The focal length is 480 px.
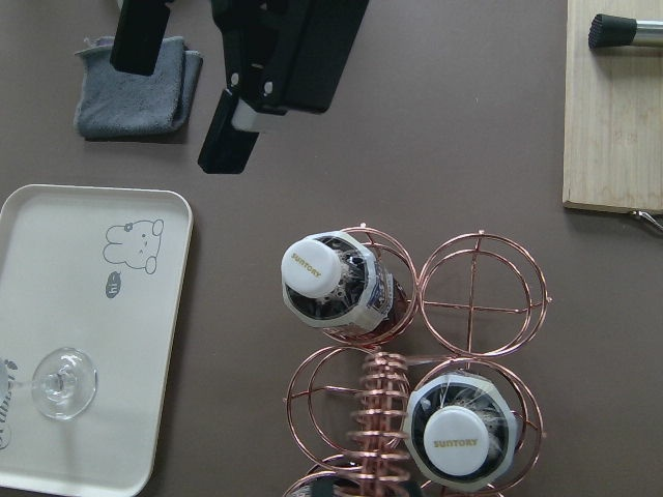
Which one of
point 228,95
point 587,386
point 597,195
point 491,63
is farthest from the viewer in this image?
point 491,63

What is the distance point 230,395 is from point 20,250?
287mm

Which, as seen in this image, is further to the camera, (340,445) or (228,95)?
(340,445)

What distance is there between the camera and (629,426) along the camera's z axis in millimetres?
421

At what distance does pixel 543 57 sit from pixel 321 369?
15.73 inches

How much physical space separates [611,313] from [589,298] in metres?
0.022

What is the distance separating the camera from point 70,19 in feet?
1.957

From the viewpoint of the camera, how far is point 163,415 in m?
0.468

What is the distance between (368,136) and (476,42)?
0.520 feet

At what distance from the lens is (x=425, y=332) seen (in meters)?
0.459

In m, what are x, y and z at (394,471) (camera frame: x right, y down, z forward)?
(0.041, 0.144, 0.314)

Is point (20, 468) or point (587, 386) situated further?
point (20, 468)

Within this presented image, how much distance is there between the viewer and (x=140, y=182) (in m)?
0.531

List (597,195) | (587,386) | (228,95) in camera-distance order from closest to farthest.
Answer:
(228,95), (587,386), (597,195)

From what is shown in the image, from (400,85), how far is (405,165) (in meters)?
0.093

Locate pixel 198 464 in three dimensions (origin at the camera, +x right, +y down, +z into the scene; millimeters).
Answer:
(-126, 201, 454)

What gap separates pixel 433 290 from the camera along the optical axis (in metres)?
0.468

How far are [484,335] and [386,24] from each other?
35.8 cm

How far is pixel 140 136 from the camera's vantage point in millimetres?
545

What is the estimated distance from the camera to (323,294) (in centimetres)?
29.2

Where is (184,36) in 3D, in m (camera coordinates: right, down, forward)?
(-0.174, -0.255, 0.571)

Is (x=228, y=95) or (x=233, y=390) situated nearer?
(x=228, y=95)

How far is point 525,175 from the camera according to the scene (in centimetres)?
48.4
